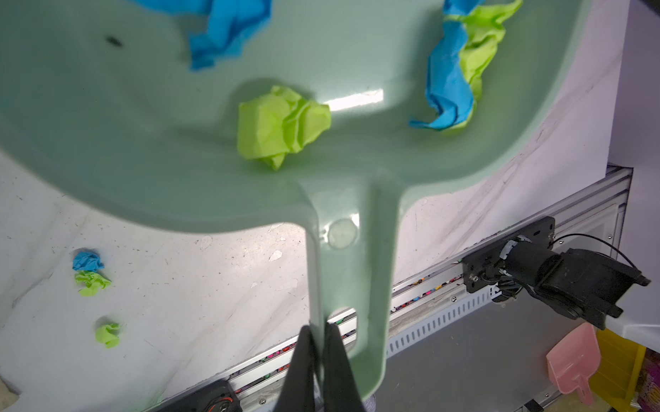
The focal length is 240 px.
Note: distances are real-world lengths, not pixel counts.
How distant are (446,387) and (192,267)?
21.34 inches

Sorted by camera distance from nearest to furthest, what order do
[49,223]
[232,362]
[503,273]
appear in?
[49,223] < [232,362] < [503,273]

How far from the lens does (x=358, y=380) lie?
9.6 cm

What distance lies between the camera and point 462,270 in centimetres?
43.0

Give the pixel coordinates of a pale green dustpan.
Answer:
(133, 123)

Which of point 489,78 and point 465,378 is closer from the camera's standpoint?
point 489,78

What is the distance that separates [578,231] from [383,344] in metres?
0.630

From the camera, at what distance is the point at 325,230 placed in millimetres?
74

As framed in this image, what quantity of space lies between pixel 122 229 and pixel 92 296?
0.080 m

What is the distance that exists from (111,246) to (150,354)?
0.140m

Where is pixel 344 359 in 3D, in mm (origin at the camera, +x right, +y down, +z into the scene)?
(4, 45, 76)

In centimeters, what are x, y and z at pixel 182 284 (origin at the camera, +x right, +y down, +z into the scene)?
(-17.5, 8.7, 27.8)

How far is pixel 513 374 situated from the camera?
22.72 inches

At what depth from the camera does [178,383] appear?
324mm

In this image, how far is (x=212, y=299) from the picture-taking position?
0.968ft

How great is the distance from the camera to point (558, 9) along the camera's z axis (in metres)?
0.072

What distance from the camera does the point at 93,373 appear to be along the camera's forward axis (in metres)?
0.273
